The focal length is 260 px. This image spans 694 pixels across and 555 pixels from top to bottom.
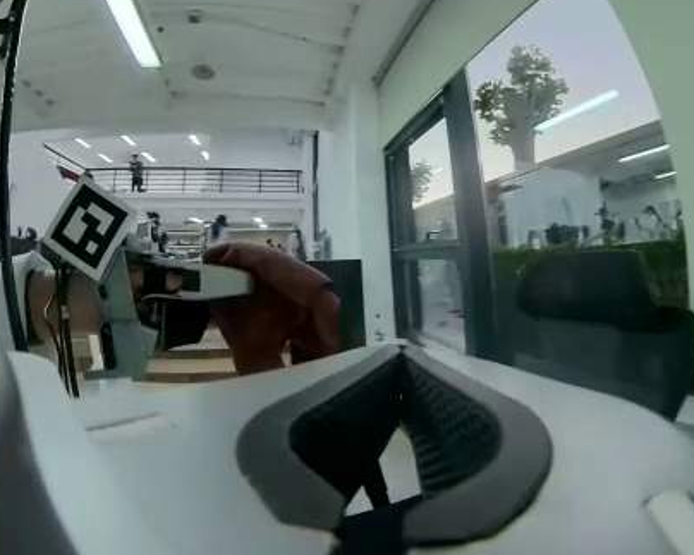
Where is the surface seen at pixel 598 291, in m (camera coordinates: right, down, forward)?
(0.538, 0.061, 0.409)

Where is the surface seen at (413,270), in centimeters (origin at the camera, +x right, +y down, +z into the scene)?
(50.8, -4.5, 198.2)

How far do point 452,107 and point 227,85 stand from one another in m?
2.557

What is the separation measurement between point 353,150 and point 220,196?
243.5cm

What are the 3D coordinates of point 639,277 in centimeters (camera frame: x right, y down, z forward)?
(55.7, 3.6, 31.3)

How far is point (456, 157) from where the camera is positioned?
1.104 metres

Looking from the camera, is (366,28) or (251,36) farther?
(251,36)

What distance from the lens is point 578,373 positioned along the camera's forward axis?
0.461m

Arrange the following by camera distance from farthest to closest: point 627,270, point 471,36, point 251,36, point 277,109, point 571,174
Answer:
1. point 277,109
2. point 251,36
3. point 471,36
4. point 571,174
5. point 627,270

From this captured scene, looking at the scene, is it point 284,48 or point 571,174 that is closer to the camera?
point 571,174

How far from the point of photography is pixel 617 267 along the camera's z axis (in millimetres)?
365

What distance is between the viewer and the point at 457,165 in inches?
43.21

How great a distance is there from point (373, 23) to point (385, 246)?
1.672 m

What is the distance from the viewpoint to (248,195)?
3.604 metres

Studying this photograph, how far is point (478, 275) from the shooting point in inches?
43.55

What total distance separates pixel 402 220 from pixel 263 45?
2.029 meters

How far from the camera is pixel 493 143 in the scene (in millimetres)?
958

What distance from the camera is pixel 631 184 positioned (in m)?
0.430

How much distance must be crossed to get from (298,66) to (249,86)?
65.8cm

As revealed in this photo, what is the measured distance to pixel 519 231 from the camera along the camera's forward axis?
0.917m

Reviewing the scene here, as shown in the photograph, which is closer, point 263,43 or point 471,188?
point 471,188

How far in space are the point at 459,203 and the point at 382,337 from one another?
1265mm

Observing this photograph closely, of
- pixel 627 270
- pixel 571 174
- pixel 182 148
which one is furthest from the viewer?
pixel 182 148
